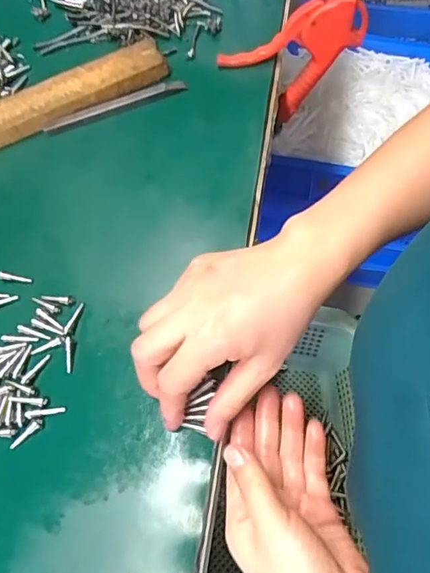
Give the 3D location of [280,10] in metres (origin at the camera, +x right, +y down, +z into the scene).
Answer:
(0.063, -0.258, 0.474)

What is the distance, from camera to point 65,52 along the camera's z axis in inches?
18.51

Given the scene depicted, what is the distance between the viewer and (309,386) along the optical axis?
471mm

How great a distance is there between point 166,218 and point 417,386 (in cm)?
25.1

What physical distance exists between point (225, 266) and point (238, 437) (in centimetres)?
11.3

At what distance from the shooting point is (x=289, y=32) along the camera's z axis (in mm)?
418

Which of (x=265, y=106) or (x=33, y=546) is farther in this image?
(x=265, y=106)

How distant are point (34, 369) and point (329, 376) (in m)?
0.251

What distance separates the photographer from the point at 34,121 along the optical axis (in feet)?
1.407

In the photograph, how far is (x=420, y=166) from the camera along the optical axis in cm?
32.6

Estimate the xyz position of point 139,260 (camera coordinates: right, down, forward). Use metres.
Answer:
(-0.055, -0.019, 0.391)

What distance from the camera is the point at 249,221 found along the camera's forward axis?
1.261 ft

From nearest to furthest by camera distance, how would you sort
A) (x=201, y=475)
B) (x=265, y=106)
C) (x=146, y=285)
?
(x=201, y=475), (x=146, y=285), (x=265, y=106)

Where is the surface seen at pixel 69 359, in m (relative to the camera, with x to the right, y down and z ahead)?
(-0.097, 0.050, 0.360)

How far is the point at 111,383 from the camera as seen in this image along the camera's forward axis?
13.88 inches

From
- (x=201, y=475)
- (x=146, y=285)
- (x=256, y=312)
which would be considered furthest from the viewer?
(x=146, y=285)

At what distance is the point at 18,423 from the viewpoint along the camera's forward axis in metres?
0.345

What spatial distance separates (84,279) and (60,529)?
165mm

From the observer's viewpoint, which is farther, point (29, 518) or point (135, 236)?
point (135, 236)

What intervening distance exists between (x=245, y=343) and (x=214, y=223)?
13.4 cm

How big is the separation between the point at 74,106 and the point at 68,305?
16.9 cm

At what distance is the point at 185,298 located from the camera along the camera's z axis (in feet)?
1.011

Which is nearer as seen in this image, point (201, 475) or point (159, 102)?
point (201, 475)
